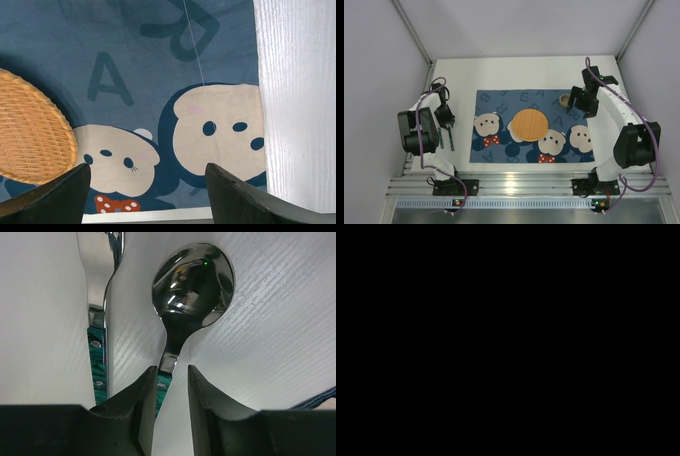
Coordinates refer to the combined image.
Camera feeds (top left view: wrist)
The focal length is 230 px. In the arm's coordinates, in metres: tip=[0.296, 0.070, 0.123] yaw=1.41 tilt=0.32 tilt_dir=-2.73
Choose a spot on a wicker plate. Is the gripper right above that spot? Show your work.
Wicker plate: pixel (12, 127)
Spot straight below the gripper: (166, 96)
Gap right in the picture ~ -0.196 m
Gap up in the picture ~ -0.060 m
Picture right, in the arm's axes = (cos(yaw), sin(yaw)) = (cos(1.41), sin(1.41)) = (0.160, 0.987)
Picture up, in the arm's axes = (-sin(yaw), cos(yaw)) = (-0.987, 0.160)
Move = gap right * picture right + gap up * picture up = -0.196 * (0.160, 0.987) + (-0.060) * (-0.987, 0.160) = (0.028, -0.203) m
Goal = tip + move = (0.296, 0.070) + (0.028, -0.203) = (0.324, -0.133) m
Length of the move = sqrt(0.028**2 + (-0.203)**2) = 0.205 m
Lined up (within 0.02 m)? 0.205 >= 0.02, so no
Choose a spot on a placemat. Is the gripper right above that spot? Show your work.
Placemat: pixel (141, 51)
Spot straight below the gripper: (166, 96)
Gap right in the picture ~ -0.024 m
Gap up in the picture ~ 0.045 m
Picture right, in the arm's axes = (cos(yaw), sin(yaw)) = (cos(1.41), sin(1.41)) = (0.160, 0.987)
Picture up, in the arm's axes = (-sin(yaw), cos(yaw)) = (-0.987, 0.160)
Move = gap right * picture right + gap up * picture up = -0.024 * (0.160, 0.987) + 0.045 * (-0.987, 0.160) = (-0.048, -0.016) m
Goal = tip + move = (0.296, 0.070) + (-0.048, -0.016) = (0.248, 0.054) m
Length of the move = sqrt((-0.048)**2 + (-0.016)**2) = 0.051 m
Lined up (within 0.02 m)? 0.051 >= 0.02, so no
